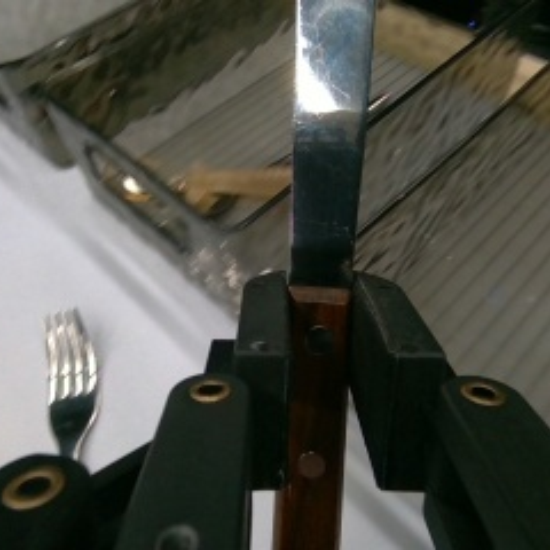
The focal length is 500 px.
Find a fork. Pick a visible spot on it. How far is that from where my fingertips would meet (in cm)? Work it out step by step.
Where the fingertips would meet: at (307, 304), depth ≈ 11.2 cm
Fork: at (74, 376), depth ≈ 24.7 cm
Ahead = object depth − fingertip depth = 24.7 − 11.2 = 13.5 cm
Right of the fingertips ≈ -10.5 cm
Down from the fingertips ≈ 4.4 cm
Total distance = √(ahead² + right² + down²) = √(13.5² + (-10.5)² + 4.4²) = 17.7 cm
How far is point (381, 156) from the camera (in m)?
0.253
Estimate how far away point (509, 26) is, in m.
0.275
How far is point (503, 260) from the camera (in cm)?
26.7
